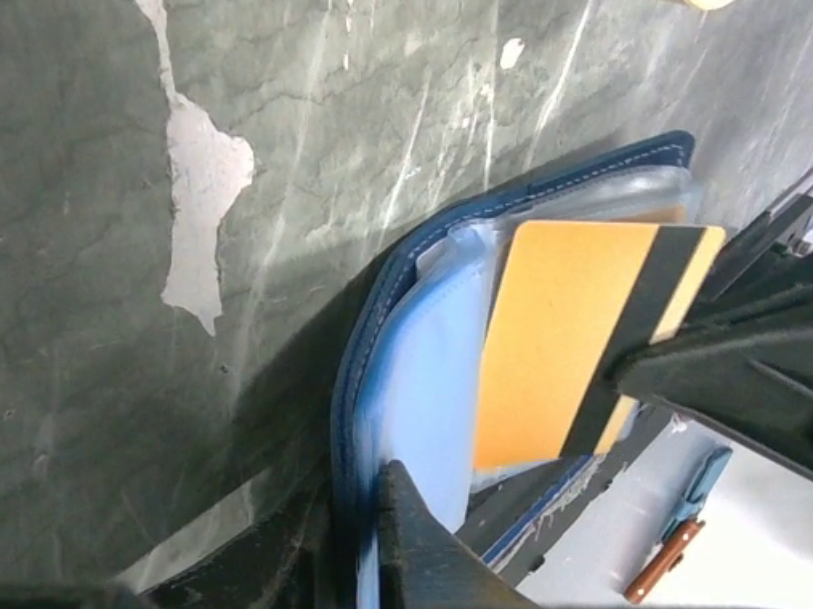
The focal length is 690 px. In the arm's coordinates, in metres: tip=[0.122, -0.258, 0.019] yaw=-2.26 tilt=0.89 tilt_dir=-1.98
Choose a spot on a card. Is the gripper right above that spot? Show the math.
Card: pixel (555, 343)
Where the gripper would land: (309, 436)
Error right in the picture ≈ 0.066 m
Error up in the picture ≈ 0.003 m
Picture right, in the arm's axes = (cos(yaw), sin(yaw)) = (cos(-2.26), sin(-2.26)) = (-0.636, -0.772)
Picture up, in the arm's axes = (-sin(yaw), cos(yaw)) = (0.772, -0.636)
Move = error right × picture right + error up × picture up = 0.066 × (-0.636, -0.772) + 0.003 × (0.772, -0.636) = (-0.040, -0.053) m
Target = tip + move = (0.122, -0.258) + (-0.040, -0.053) = (0.082, -0.311) m
Length of the move = √((-0.040)² + (-0.053)²) = 0.066 m
Lined up (within 0.02 m)? 0.066 ≥ 0.02, so no
